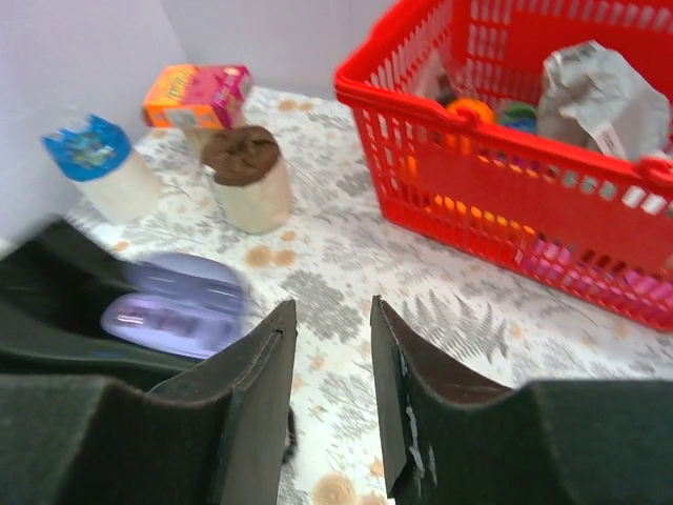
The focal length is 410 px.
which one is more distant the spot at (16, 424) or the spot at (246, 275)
The spot at (246, 275)
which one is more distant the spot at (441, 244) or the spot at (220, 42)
The spot at (220, 42)
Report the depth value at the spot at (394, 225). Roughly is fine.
60 centimetres
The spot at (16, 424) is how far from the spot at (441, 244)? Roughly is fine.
57 centimetres
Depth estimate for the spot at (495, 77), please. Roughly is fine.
62 centimetres
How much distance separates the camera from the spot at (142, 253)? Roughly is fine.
64 centimetres
